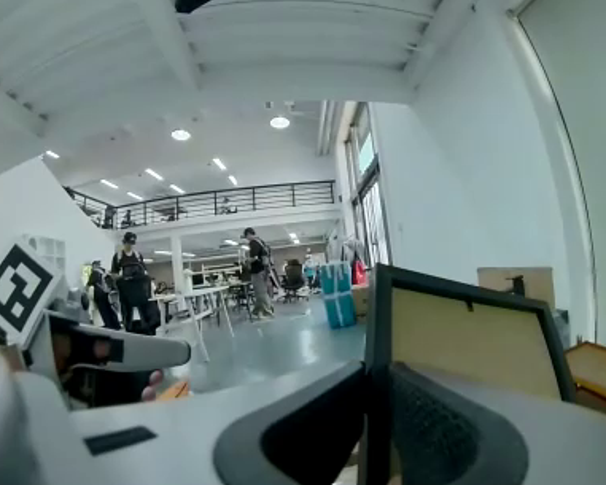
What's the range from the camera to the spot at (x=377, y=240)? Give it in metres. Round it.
4.52 m
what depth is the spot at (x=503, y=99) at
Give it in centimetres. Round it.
89 cm
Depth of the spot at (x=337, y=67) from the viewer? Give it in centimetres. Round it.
189 cm
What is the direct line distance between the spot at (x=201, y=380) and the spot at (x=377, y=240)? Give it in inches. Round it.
145 in
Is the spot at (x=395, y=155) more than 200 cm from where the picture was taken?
yep
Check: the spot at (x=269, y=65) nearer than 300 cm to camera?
yep
